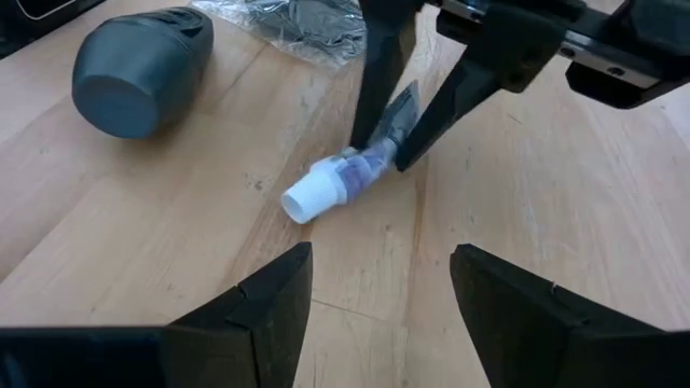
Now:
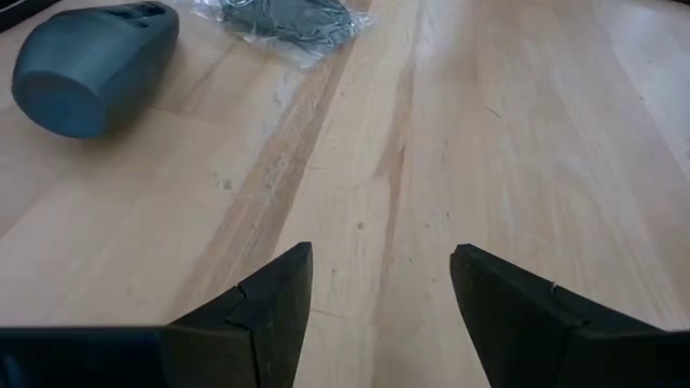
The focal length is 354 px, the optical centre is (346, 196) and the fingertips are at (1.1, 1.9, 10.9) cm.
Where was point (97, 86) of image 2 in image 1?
[152, 90]
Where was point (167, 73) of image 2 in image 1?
[204, 77]
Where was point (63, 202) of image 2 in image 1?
[108, 200]
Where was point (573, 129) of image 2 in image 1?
[594, 138]
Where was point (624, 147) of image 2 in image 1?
[647, 155]
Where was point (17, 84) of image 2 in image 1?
[77, 87]
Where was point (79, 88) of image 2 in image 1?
[136, 92]
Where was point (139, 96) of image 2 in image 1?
[185, 100]
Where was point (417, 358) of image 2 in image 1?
[447, 360]
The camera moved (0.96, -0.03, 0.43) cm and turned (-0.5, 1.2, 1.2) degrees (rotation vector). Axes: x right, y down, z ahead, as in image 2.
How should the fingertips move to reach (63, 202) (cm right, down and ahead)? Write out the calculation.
Same point in image 1: (108, 200)
Lens distortion: small
With the camera's turn undone = (108, 200) rotated by (0.5, -1.2, -1.2) degrees = (97, 202)
Disparity in x = 97 - 63 = 34 px
Pixels from centre = 97 - 346 = -249 px
Depth = (focal length * move right - pixels from centre * move ahead) / disparity = (354 * 0.96 - (-249) * 0.43) / 34 = (339.84 - (-107.07)) / 34 = 446.91 / 34 = 13.1 cm
Right of the camera ≈ -10.7 cm
Down from the camera ≈ 0.2 cm
Offset = (right, down, depth) - fingertips = (-10.7, 0.2, 13.1) - (1.1, 1.9, 10.9) = (-11.8, -1.7, 2.2) cm
Between the fingers? no
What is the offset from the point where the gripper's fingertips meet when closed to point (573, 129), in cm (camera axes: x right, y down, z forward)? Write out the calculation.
Same point in image 1: (594, 138)
Lens distortion: small
With the camera's turn undone = (594, 138) rotated by (0.5, -1.2, -1.2) degrees = (582, 131)
Disparity in x = 582 - 573 = 9 px, too small to triangulate
Estimated depth ≈ 23.4 cm
Right of the camera = (x - centre x) * depth / focal length = (573 - 346) * 23.4 / 354 = 15.0 cm
Down from the camera = (y - centre y) * depth / focal length = (129 - 196) * 23.4 / 354 = -4.4 cm
Offset = (right, down, depth) - fingertips = (15.0, -4.4, 23.4) - (1.1, 1.9, 10.9) = (13.9, -6.3, 12.5) cm
Between the fingers? no
